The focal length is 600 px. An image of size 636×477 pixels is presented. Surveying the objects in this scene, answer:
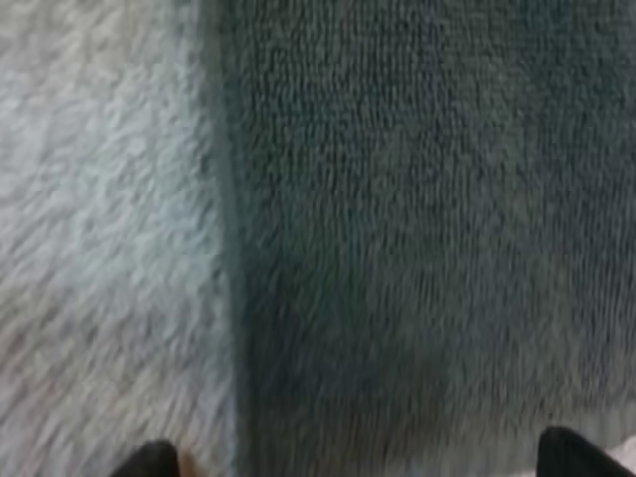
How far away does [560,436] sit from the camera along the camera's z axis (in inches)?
3.50
